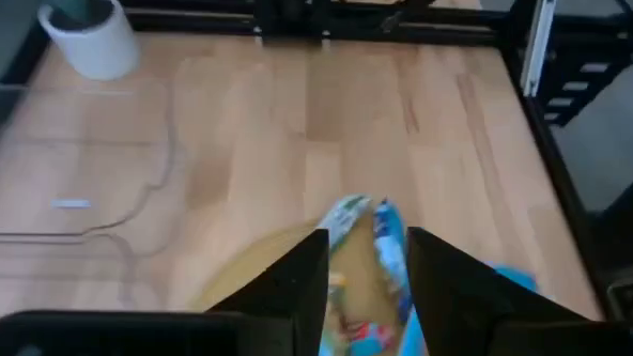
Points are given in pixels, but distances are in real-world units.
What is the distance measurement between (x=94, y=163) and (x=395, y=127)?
1.294ft

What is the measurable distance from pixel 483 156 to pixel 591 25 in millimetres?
383

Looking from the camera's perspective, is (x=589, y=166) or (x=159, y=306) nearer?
(x=159, y=306)

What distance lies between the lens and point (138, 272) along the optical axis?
0.370 m

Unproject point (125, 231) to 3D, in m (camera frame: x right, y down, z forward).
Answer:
(-0.214, 0.060, 0.391)

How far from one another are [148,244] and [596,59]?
77.2 cm

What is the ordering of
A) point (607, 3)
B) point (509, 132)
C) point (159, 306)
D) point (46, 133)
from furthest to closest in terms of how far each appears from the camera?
point (607, 3) > point (509, 132) > point (46, 133) > point (159, 306)

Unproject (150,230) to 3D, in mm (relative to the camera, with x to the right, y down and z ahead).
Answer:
(-188, 59, 394)

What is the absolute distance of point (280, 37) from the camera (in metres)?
0.560

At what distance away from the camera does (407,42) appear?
0.583 meters

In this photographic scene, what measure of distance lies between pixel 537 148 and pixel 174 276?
0.508 meters

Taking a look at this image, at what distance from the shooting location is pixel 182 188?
423mm

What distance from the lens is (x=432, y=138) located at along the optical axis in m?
0.485

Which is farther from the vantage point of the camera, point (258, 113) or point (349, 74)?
point (349, 74)

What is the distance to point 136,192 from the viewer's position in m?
0.417

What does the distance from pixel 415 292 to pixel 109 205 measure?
1.348 ft

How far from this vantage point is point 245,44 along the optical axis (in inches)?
21.88

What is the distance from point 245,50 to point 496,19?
435mm

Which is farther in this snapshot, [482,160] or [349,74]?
[349,74]

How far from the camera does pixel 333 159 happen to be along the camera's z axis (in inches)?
17.97

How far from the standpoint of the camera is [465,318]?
6.5cm

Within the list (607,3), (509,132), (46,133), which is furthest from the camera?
(607,3)

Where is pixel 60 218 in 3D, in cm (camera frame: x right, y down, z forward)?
(-29.0, 4.6, 39.5)
